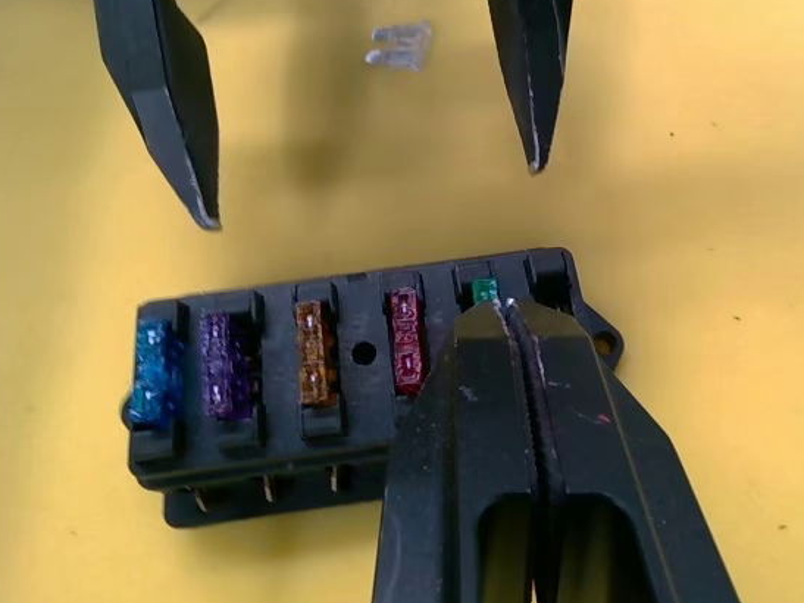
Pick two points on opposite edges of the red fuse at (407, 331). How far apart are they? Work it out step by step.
True size ≈ 2.2 cm
Edge pixels: (405, 288), (410, 395)
Size in the image = √((410 − 405)² + (395 − 288)²) = 107 px
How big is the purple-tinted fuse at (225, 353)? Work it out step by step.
True size ≈ 2.2 cm
Edge pixels: (223, 313), (230, 419)
Size in the image = √((230 − 223)² + (419 − 313)²) = 106 px
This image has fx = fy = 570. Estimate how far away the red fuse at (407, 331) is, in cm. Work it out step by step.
Depth = focal length × true size / size in the image = 570 × 2.2 / 107 = 11.7 cm
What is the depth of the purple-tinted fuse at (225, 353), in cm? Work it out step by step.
Depth = focal length × true size / size in the image = 570 × 2.2 / 106 = 11.8 cm
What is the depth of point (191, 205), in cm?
12.6
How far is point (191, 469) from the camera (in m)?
0.11
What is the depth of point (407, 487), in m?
0.06
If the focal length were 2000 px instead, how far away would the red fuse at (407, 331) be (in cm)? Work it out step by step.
Depth = focal length × true size / size in the image = 2000 × 2.2 / 107 = 41.1 cm
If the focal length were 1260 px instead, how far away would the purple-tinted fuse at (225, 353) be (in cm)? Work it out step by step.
Depth = focal length × true size / size in the image = 1260 × 2.2 / 106 = 26.2 cm
